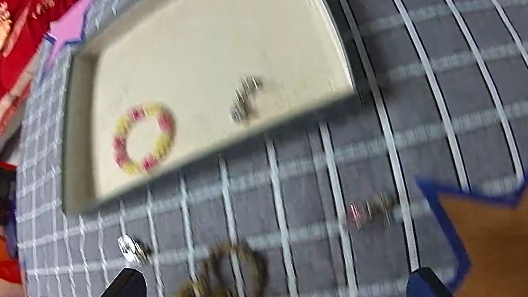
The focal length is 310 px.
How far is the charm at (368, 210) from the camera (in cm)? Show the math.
Actual span ≈ 2.9 cm
Opposite edges: (347, 214), (394, 207)
Apparent span = sqrt((394 - 347)^2 + (214 - 207)^2) = 48 px
Distance from the camera = focal length * actual span / apparent span = 310 * 2.9 / 48 = 18.7 cm
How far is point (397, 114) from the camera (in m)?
0.181
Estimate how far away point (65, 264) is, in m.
0.304
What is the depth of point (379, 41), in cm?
19.0
